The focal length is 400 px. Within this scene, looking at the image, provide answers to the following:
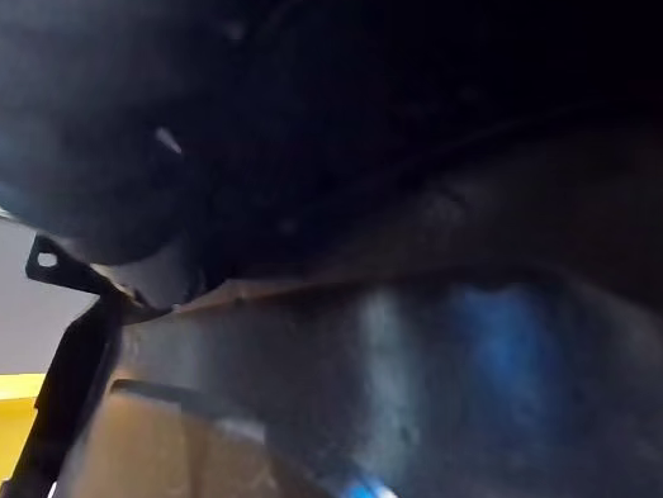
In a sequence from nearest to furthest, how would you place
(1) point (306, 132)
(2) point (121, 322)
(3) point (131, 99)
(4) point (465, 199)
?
(3) point (131, 99)
(1) point (306, 132)
(4) point (465, 199)
(2) point (121, 322)

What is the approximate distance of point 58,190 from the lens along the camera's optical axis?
81mm

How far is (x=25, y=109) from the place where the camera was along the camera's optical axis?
67mm

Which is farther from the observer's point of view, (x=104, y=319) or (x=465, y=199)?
(x=104, y=319)

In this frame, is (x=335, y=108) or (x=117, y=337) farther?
(x=117, y=337)

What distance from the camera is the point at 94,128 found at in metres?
0.073

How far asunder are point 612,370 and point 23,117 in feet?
0.414

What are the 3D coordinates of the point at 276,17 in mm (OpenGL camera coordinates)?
(-8, 35, -63)

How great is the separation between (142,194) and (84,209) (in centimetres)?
1.4

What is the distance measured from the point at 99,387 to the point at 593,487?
187mm

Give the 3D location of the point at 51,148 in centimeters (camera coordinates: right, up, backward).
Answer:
(-5.5, 2.0, -7.4)

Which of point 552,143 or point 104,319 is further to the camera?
point 104,319

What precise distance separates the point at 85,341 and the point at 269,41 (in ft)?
0.582

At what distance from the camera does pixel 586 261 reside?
7.8 centimetres

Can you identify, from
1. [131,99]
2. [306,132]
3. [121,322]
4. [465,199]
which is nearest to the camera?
[131,99]

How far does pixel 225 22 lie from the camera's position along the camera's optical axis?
61 mm

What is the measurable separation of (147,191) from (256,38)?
0.137ft

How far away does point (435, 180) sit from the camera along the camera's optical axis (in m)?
0.095

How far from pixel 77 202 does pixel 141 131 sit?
0.025 m

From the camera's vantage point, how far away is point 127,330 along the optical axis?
16.5 cm

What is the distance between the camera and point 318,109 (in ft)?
0.297

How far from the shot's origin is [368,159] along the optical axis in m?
0.093

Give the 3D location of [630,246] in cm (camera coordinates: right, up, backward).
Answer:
(5.2, 0.0, -7.7)
